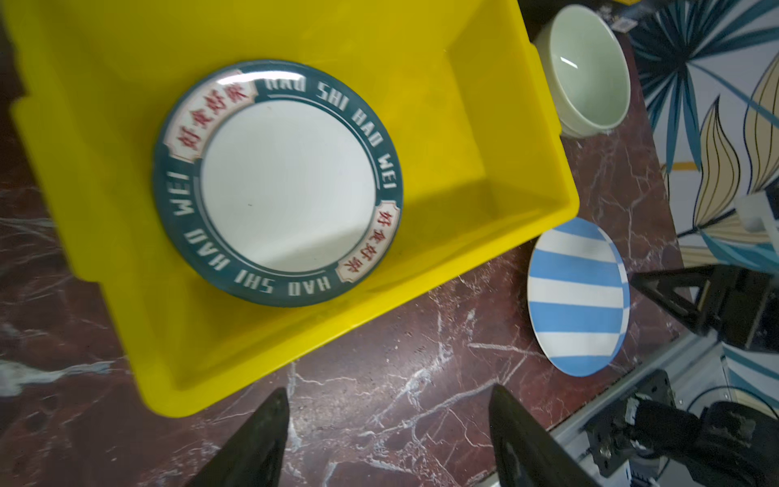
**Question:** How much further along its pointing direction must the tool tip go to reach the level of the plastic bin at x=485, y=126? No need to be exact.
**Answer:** 29 cm.

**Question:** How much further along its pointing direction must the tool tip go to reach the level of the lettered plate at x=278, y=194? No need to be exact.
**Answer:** 17 cm.

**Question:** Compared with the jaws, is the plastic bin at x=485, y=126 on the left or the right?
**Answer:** Right.

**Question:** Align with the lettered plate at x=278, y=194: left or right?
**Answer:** Left.

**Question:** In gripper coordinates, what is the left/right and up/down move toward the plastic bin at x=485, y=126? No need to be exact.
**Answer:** 12 cm right, 6 cm up.

